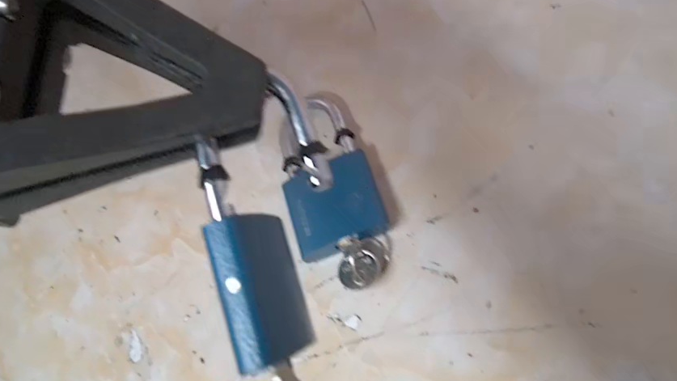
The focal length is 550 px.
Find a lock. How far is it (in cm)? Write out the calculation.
Location: (263, 305)
Edge pixels: (210, 261), (286, 241)
Apparent span = √((286 − 210)² + (261 − 241)²) = 79 px
Real span ≈ 1.9 cm
Distance from the camera = focal length × real span ÷ apparent span = 550 × 1.9 ÷ 79 = 13.2 cm
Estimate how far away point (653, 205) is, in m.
0.218
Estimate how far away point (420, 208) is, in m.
0.255
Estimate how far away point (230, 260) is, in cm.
12.5
